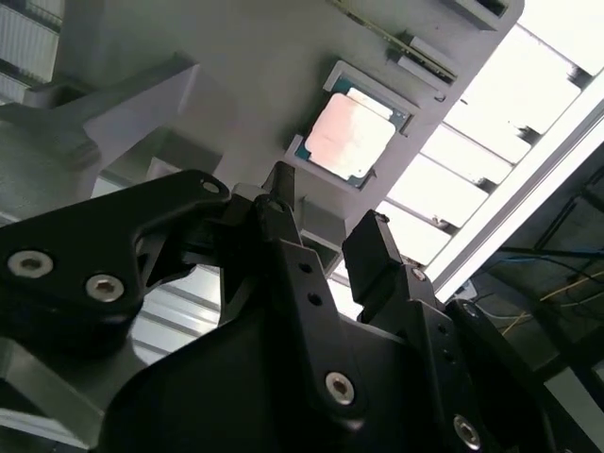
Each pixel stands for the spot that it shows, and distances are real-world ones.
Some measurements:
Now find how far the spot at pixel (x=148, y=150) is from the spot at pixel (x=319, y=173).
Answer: The distance is about 4.4 inches.
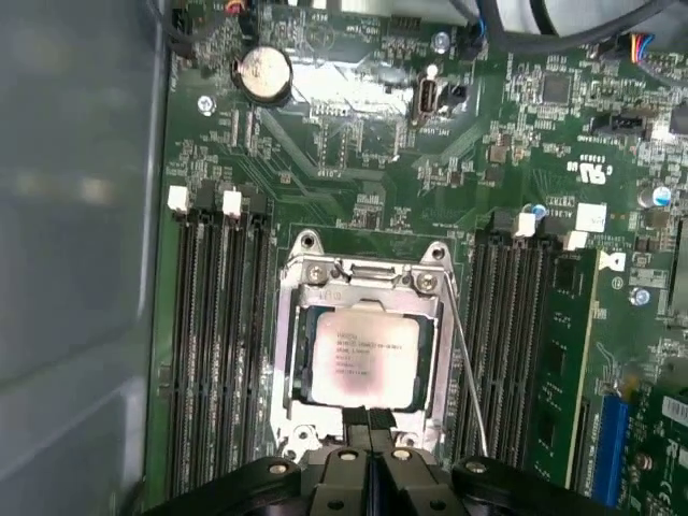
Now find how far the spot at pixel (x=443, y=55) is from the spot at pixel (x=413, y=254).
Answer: The distance is about 3.4 inches.
